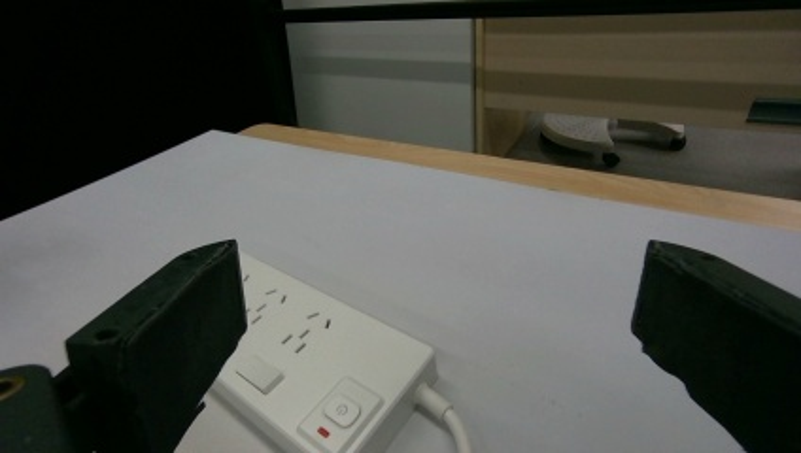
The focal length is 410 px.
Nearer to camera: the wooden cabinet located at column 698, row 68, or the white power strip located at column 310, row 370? The white power strip
